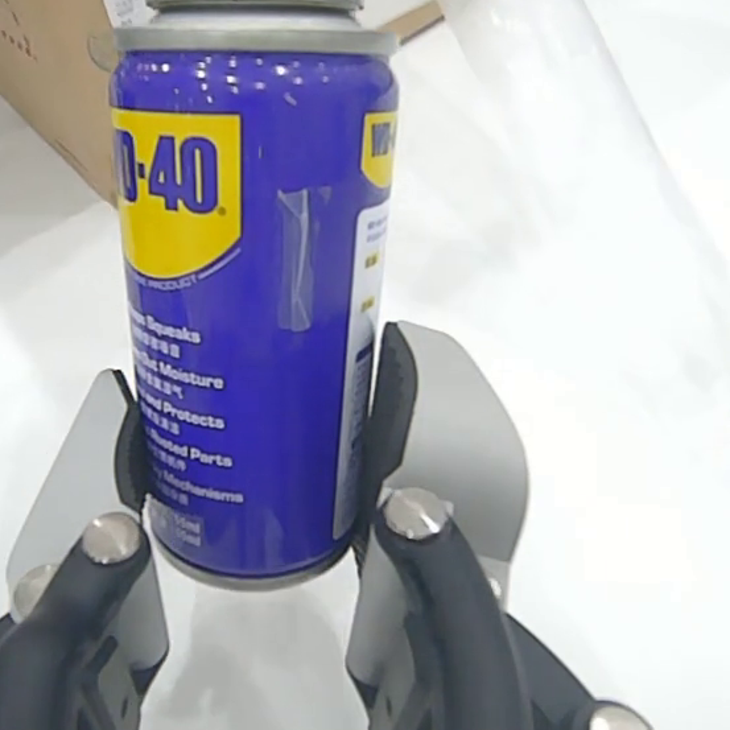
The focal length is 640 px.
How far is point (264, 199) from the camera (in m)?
0.082
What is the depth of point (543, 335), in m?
0.210
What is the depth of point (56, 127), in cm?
28.8
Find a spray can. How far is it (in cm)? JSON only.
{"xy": [251, 99], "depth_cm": 7.7}
